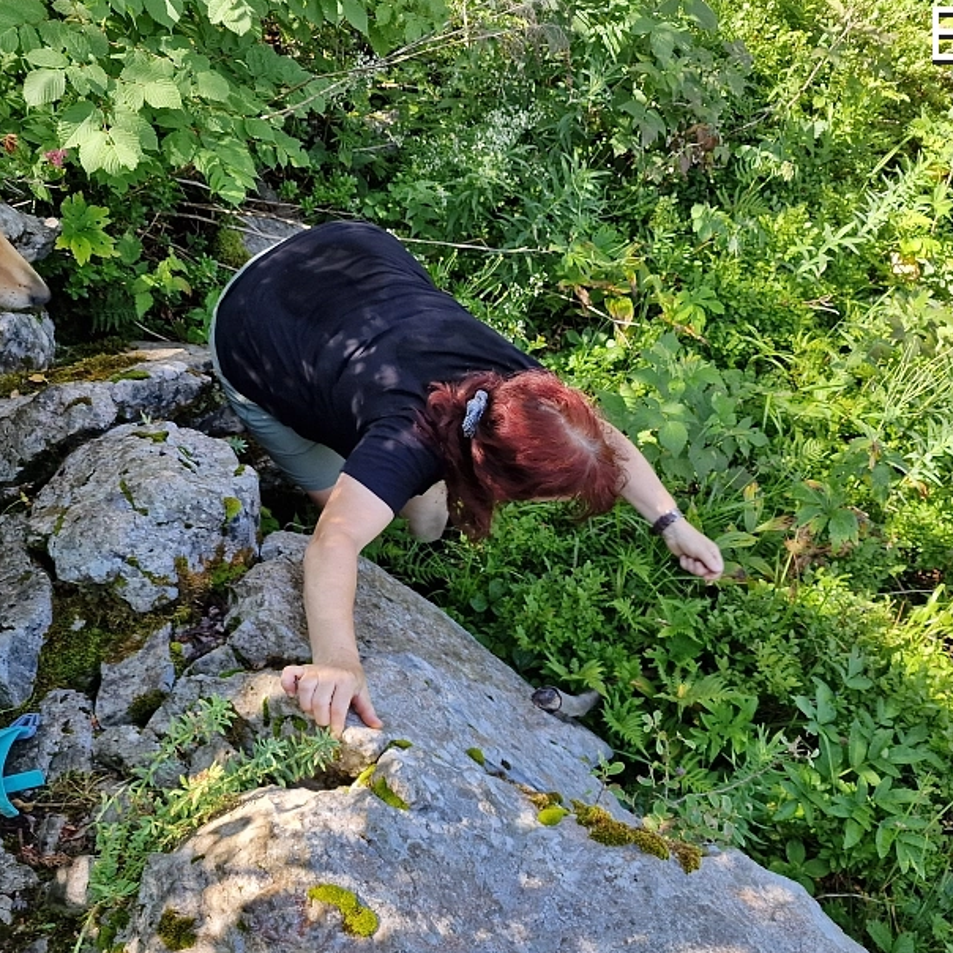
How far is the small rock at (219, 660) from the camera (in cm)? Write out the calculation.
Opposite edges: (188, 673), (236, 654)
Actual span ≈ 14.6 cm
Span in pixels = sqrt((236 - 188)^2 + (673 - 654)^2) = 52 px
Focal length ≈ 1000 px
Depth = focal length * actual span / span in pixels = 1000 * 14.6 / 52 = 280.8 cm
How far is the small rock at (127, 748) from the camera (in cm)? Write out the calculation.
Opposite edges: (93, 747), (160, 747)
Actual span ≈ 18.1 cm
Span in pixels = 160 - 93 = 67 px
Depth = focal length * actual span / span in pixels = 1000 * 18.1 / 67 = 270.1 cm
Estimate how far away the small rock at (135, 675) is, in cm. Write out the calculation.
Opposite edges: (167, 623), (102, 726)
Actual span ≈ 34.6 cm
Span in pixels = sqrt((167 - 102)^2 + (726 - 623)^2) = 122 px
Depth = focal length * actual span / span in pixels = 1000 * 34.6 / 122 = 283.6 cm
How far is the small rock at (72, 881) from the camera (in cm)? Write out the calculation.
Opposite edges: (76, 856), (76, 914)
Actual span ≈ 14.4 cm
Span in pixels = 914 - 856 = 58 px
Depth = focal length * actual span / span in pixels = 1000 * 14.4 / 58 = 248.3 cm
